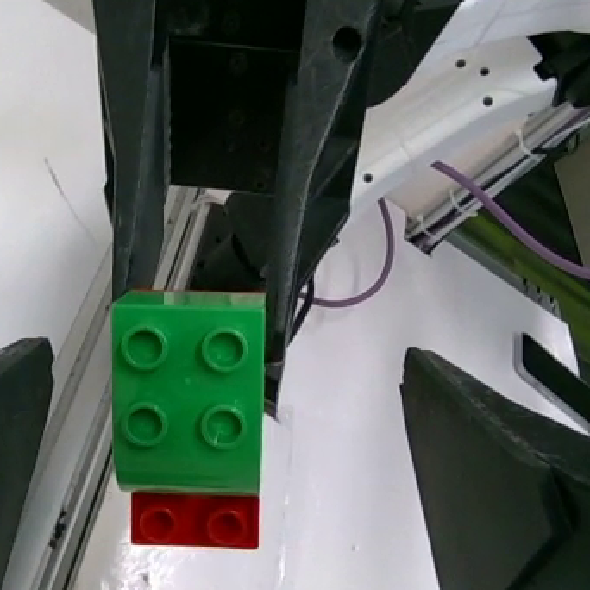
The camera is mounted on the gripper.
1. If this photo were flipped left to right, which half would the green brick near (187, 347) appear in, left or right?
A. left
B. right
B
2. Measuring x from the photo's centre, increasing to the right, is the red plastic brick near (164, 518)'s horizontal error positive or negative?
A. positive
B. negative
B
3. Cutting the print down the middle and keeping only the right piece, would you still have most of the red plastic brick near (164, 518)?
A. yes
B. no
B
